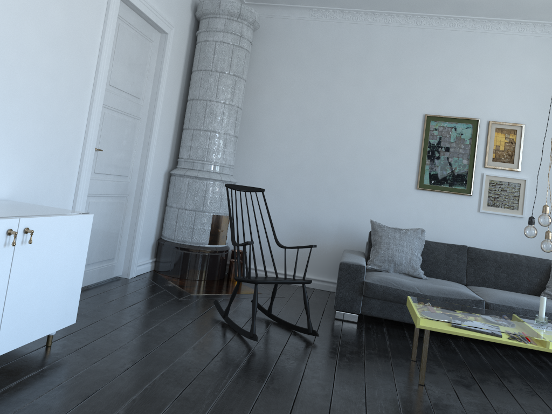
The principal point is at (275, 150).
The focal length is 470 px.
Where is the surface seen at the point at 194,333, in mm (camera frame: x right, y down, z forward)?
(-535, 1208, 3133)

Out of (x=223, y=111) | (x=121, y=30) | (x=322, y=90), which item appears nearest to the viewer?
(x=121, y=30)

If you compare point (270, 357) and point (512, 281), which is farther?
point (512, 281)

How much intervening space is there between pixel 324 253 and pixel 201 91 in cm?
218

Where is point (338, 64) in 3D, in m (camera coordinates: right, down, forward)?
(0.71, -0.97, 5.36)

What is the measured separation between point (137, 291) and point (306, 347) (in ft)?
5.28

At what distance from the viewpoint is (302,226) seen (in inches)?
207

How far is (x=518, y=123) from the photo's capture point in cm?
495

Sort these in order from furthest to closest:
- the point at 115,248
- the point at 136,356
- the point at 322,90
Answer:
the point at 322,90
the point at 115,248
the point at 136,356

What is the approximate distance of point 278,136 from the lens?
5.40 metres

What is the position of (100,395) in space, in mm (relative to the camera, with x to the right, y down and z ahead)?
(-785, 1095, 2122)

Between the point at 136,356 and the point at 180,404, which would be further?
the point at 136,356

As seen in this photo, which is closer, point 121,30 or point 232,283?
point 121,30

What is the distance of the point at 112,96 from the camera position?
390cm

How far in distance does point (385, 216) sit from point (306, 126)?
1.31 meters

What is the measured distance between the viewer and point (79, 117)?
134 inches

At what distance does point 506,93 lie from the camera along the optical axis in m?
5.02

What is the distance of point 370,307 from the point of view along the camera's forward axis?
3.94 meters

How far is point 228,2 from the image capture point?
4954 millimetres

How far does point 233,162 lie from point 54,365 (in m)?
3.00

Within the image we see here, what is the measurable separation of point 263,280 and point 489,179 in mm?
2912

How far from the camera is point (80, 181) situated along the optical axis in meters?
3.46

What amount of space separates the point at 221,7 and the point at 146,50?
3.39ft
